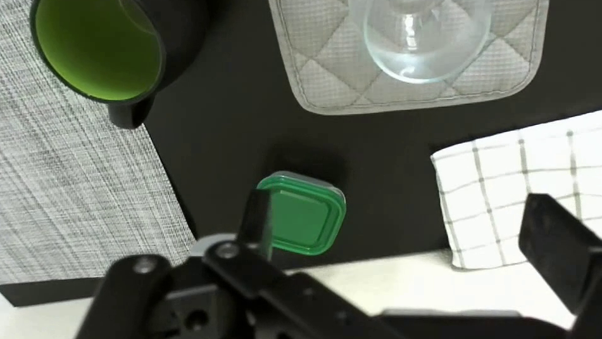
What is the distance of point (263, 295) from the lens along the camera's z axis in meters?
0.094

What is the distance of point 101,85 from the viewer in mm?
325

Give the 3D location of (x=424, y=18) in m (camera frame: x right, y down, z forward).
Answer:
(0.097, -0.119, 0.362)

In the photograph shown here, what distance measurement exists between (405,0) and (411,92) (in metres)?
0.080

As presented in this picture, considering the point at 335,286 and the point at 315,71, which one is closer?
the point at 315,71

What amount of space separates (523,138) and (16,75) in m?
0.475

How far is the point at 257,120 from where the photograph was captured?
443 mm

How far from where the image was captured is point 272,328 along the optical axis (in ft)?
0.305

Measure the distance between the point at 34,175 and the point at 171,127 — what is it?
18.3cm

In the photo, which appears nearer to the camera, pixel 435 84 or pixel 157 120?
pixel 435 84

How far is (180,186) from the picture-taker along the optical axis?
50.5 cm

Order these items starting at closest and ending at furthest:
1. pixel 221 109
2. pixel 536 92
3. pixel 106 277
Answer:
pixel 106 277, pixel 536 92, pixel 221 109

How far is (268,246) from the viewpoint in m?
0.141

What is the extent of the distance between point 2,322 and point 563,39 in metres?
0.773

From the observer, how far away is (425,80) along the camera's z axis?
38.1cm

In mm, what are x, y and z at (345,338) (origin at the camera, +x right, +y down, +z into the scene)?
(8, 29, 81)

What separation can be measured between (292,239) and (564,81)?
0.953 feet

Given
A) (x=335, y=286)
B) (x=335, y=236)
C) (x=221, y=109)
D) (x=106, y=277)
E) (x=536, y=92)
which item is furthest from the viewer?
(x=335, y=286)

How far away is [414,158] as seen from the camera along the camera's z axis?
448 mm

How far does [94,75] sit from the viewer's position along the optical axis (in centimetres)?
32.6

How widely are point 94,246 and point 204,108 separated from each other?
0.856 ft

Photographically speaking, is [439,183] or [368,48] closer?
[368,48]

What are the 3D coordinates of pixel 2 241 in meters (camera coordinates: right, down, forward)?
(-0.375, 0.090, 0.590)
